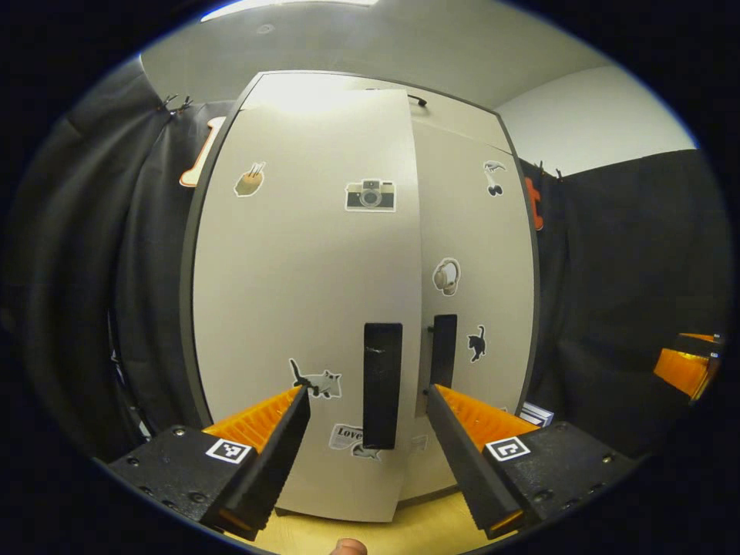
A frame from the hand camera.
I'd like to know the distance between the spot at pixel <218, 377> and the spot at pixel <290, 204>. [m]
0.220 m
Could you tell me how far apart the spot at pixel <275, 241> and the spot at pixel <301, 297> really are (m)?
0.065 m
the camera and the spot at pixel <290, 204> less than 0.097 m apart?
nope
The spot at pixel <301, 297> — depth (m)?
0.212 m
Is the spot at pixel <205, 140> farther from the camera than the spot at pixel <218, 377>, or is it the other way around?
the spot at pixel <205, 140>
